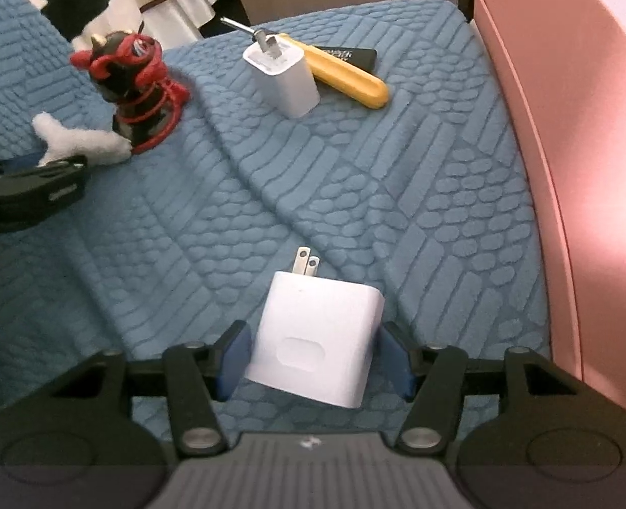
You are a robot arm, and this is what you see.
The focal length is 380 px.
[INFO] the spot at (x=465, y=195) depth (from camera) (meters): 0.191
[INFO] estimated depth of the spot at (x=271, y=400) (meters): 0.174
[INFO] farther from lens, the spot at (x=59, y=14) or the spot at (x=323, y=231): spot at (x=59, y=14)
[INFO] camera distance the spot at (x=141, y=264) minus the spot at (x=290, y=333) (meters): 0.088
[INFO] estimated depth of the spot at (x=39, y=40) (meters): 0.236
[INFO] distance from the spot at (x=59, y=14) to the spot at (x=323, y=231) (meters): 0.430
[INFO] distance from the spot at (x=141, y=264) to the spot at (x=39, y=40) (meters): 0.251
